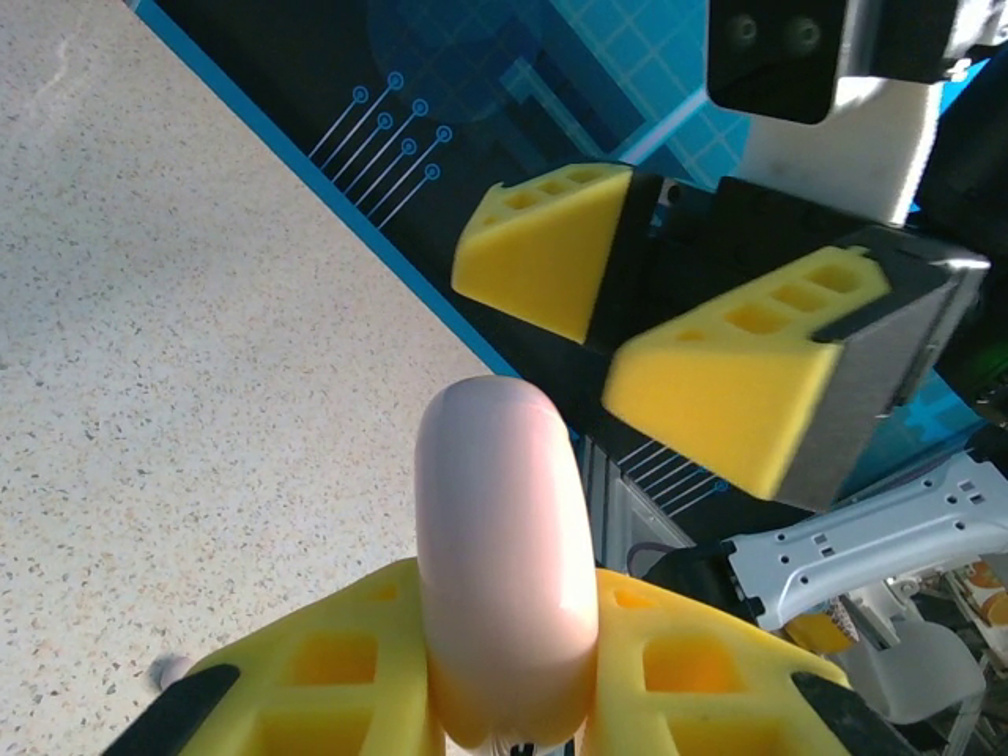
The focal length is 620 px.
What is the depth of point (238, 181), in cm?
55.6
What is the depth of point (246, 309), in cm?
46.6
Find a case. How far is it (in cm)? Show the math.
Location: (504, 553)
Endpoints: (419, 571), (592, 554)
Size in pixels = sqrt((592 - 419)**2 + (571 - 554)**2) = 174 px
Actual size ~ 1.9 cm
Depth = focal length * actual size / size in pixels = 620 * 1.9 / 174 = 6.8 cm
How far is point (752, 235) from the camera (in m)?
0.17
